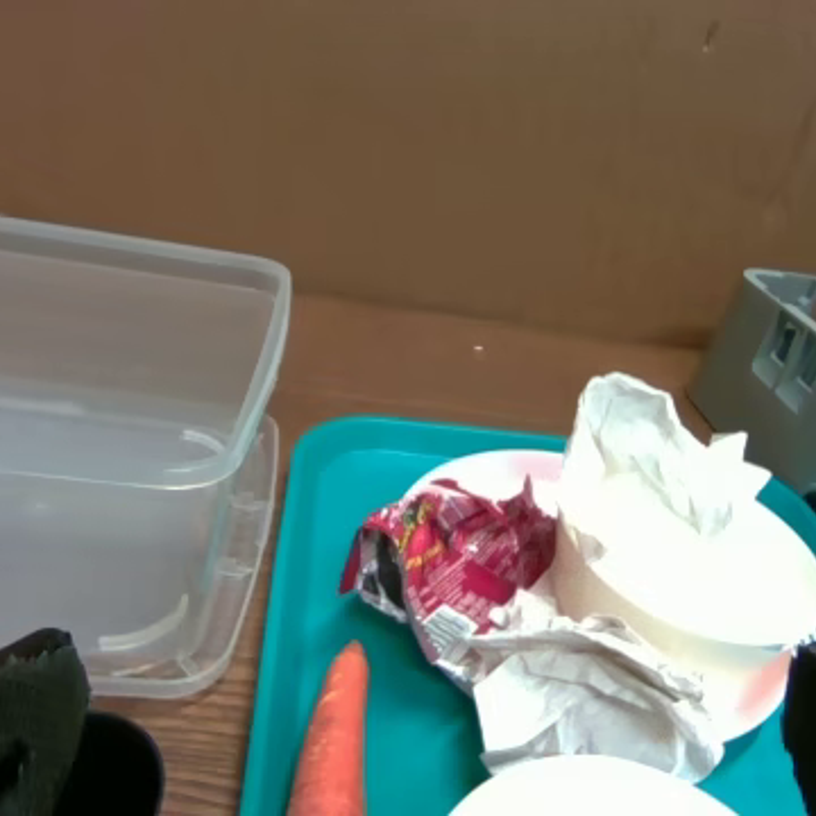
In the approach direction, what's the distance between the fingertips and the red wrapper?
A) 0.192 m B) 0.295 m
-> A)
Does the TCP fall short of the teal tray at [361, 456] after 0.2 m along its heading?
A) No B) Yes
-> B)
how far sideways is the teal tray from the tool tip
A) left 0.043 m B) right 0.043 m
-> A)
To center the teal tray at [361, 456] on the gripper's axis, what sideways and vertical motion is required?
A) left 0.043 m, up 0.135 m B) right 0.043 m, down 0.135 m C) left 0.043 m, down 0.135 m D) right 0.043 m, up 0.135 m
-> C)
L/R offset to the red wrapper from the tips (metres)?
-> Right 0.007 m.
